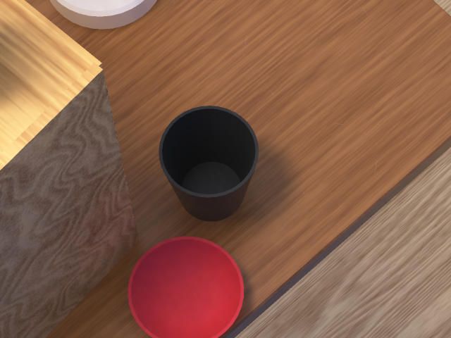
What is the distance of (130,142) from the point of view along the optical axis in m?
1.512

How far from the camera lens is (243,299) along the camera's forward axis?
56.98 inches

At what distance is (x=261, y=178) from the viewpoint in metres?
1.494

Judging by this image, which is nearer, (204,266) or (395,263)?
(204,266)

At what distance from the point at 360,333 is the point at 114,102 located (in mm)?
995

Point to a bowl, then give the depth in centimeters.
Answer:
(185, 289), 144.8 centimeters

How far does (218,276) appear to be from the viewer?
4.751 ft

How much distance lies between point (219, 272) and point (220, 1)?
29.6cm

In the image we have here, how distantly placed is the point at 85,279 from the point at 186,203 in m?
0.117

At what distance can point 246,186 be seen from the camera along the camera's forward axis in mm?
1414

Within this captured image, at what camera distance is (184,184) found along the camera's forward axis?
1.489 m

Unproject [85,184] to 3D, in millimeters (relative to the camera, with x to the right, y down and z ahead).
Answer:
(-114, 12, 1258)

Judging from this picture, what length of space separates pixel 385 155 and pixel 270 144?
0.112m

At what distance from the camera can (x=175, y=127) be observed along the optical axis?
55.90 inches

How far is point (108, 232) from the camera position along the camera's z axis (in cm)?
138.5

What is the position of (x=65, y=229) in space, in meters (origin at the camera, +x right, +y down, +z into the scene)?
(-0.134, 0.051, 1.290)

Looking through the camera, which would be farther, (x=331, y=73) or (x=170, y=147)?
(x=331, y=73)

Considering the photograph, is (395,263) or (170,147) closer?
(170,147)
